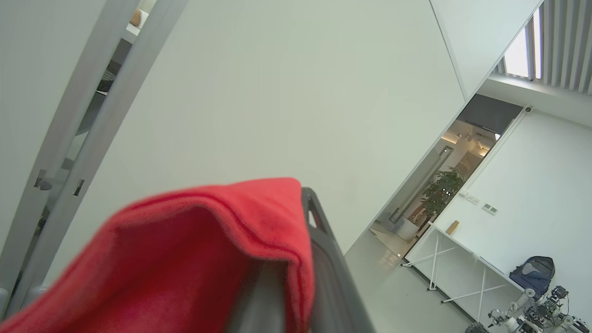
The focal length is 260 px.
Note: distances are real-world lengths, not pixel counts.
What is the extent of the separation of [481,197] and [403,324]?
6.230 ft

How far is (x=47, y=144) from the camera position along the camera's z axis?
15.59 inches

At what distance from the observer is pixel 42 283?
0.46 meters

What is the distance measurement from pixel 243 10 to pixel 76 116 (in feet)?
1.07

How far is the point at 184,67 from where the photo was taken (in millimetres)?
456

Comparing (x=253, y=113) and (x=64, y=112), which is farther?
(x=253, y=113)

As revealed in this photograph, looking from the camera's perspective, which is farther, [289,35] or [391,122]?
[391,122]

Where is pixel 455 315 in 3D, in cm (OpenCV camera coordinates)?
(168.3, 155.7, 249.7)

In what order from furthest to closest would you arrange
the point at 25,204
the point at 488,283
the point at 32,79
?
1. the point at 488,283
2. the point at 25,204
3. the point at 32,79

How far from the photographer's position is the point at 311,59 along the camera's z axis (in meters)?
0.54

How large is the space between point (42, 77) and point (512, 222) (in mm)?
3540

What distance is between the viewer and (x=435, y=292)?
2792 mm

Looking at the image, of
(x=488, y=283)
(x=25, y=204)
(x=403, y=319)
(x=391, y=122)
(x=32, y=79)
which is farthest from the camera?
(x=488, y=283)

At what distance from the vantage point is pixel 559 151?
261.6 centimetres

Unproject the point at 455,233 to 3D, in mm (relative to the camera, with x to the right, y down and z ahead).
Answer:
(1905, 796, 2974)

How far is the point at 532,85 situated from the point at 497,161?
33.63 inches

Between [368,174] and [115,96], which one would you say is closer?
[115,96]

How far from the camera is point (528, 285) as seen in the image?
86.92 inches

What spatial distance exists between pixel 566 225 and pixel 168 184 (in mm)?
3431

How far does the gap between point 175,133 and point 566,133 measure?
377.7 cm

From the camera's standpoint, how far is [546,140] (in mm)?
2743

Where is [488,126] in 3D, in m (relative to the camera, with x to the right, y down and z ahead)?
(2.500, -0.518, 3.340)

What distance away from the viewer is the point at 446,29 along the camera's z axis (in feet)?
2.25
